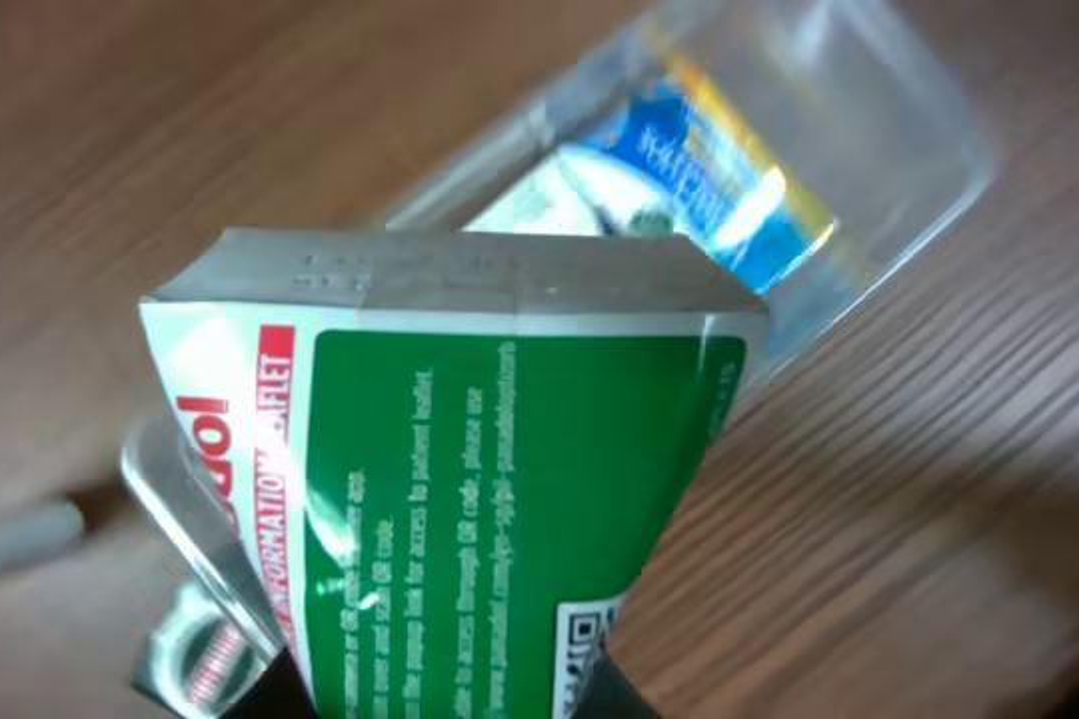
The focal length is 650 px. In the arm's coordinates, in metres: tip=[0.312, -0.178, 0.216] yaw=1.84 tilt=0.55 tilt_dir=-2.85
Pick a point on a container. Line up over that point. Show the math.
Container: at (892, 120)
Spot straight below the gripper: (454, 470)
Gap right in the picture ≈ 0.229 m
Gap up in the picture ≈ 0.185 m
Picture right, in the arm's axes = (cos(yaw), sin(yaw)) = (cos(1.84), sin(1.84)) = (-0.266, 0.964)
Picture up, in the arm's axes = (-sin(yaw), cos(yaw)) = (-0.964, -0.266)
Move = gap right × picture right + gap up × picture up = 0.229 × (-0.266, 0.964) + 0.185 × (-0.964, -0.266) = (-0.239, 0.172) m
Target = tip + move = (0.312, -0.178) + (-0.239, 0.172) = (0.073, -0.006) m
Distance to move = √((-0.239)² + 0.172²) = 0.294 m
Lined up already (within 0.02 m)? 0.294 ≥ 0.02, so no
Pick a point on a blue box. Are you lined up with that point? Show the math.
Blue box: at (688, 148)
Spot straight below the gripper: (454, 470)
Gap right in the picture ≈ 0.107 m
Gap up in the picture ≈ 0.151 m
Picture right, in the arm's axes = (cos(yaw), sin(yaw)) = (cos(1.84), sin(1.84)) = (-0.266, 0.964)
Picture up, in the arm's axes = (-sin(yaw), cos(yaw)) = (-0.964, -0.266)
Move = gap right × picture right + gap up × picture up = 0.107 × (-0.266, 0.964) + 0.151 × (-0.964, -0.266) = (-0.174, 0.063) m
Target = tip + move = (0.312, -0.178) + (-0.174, 0.063) = (0.138, -0.115) m
Distance to move = √((-0.174)² + 0.063²) = 0.185 m
Lined up (within 0.02 m)? 0.185 ≥ 0.02, so no
